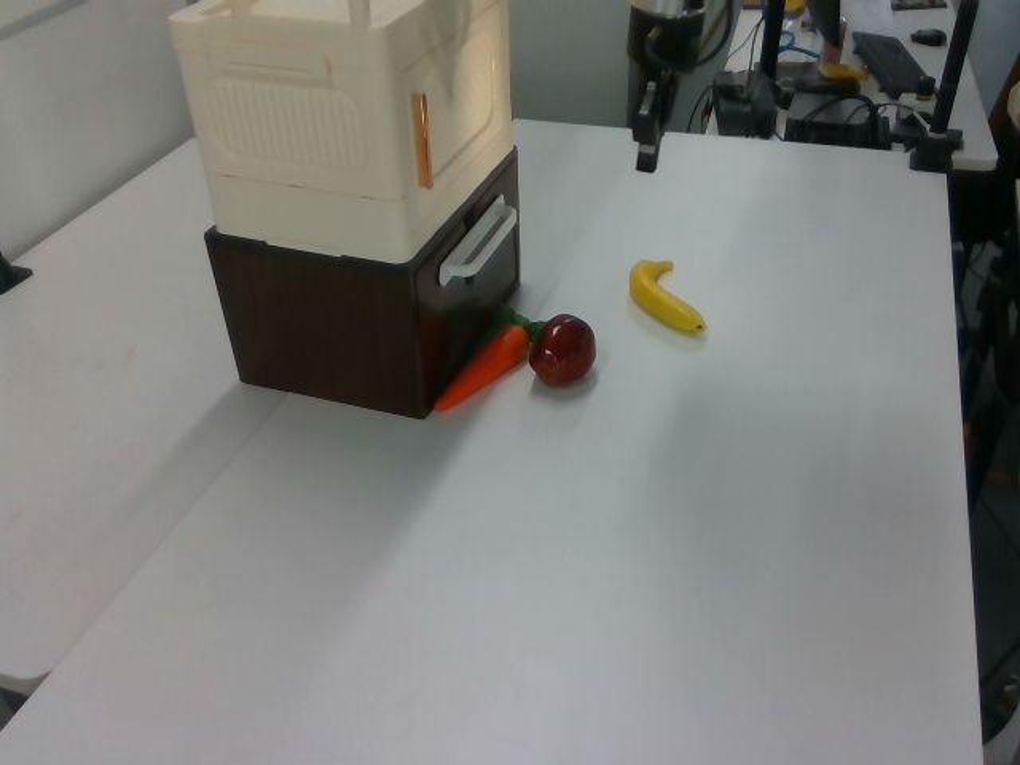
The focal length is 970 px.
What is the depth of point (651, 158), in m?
1.08
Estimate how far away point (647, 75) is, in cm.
99.8
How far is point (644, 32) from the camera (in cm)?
97.7
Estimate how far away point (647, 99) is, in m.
1.00
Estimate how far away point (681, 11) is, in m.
0.95
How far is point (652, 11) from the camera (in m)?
0.95
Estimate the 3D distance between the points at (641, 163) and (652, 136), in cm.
5.7
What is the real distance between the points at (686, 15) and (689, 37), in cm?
2.8
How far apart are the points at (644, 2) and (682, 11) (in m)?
0.04
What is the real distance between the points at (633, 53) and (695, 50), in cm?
6.3
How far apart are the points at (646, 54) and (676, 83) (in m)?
0.07
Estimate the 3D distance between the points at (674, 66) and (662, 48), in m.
0.02
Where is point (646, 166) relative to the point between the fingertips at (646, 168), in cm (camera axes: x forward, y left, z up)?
-1.7, 0.2, -0.2
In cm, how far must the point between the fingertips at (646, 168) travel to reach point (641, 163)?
1.9
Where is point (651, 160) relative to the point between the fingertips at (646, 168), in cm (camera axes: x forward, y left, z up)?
-2.4, -0.2, 0.4
